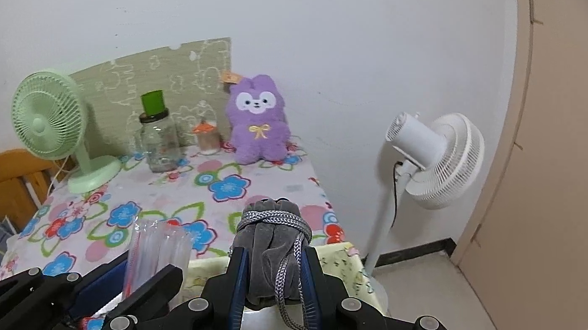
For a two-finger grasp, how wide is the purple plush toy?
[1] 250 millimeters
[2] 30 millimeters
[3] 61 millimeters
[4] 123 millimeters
4

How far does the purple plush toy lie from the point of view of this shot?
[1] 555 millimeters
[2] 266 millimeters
1

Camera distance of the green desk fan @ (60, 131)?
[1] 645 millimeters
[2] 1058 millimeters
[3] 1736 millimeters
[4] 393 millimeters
4

